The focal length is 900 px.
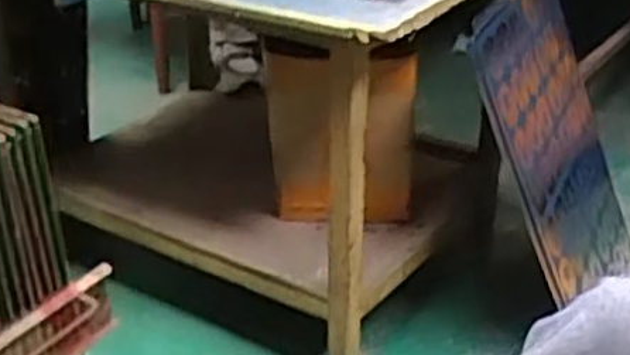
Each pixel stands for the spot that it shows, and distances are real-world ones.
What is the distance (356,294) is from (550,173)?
308 millimetres

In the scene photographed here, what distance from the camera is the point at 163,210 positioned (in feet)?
3.933

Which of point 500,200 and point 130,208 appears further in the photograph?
point 500,200

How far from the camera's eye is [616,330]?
0.543 m

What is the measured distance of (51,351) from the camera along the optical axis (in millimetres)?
926

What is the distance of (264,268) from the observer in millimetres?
1116

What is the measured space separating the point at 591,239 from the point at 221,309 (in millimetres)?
513

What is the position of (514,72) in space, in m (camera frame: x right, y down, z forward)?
(0.252, -0.132, 1.127)

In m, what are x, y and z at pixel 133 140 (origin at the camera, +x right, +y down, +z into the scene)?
(-0.270, -0.054, 1.397)

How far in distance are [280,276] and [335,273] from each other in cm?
10.9

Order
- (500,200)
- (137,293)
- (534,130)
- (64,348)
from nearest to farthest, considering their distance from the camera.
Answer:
1. (64,348)
2. (534,130)
3. (137,293)
4. (500,200)

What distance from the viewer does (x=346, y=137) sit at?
960 mm

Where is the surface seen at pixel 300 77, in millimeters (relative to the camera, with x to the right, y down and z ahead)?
(-18, -127, 1159)

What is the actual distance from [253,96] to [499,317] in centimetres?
57.3

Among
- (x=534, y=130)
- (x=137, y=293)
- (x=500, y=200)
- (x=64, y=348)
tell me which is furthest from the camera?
(x=500, y=200)

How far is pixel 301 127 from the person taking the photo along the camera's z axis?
44.03 inches

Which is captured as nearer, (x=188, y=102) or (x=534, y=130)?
(x=534, y=130)

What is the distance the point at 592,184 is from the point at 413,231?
0.323 metres

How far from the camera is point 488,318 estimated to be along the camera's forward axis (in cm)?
151.0

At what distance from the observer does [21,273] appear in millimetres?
922

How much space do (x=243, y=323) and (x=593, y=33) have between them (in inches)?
46.44

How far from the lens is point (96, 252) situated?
3.989 feet
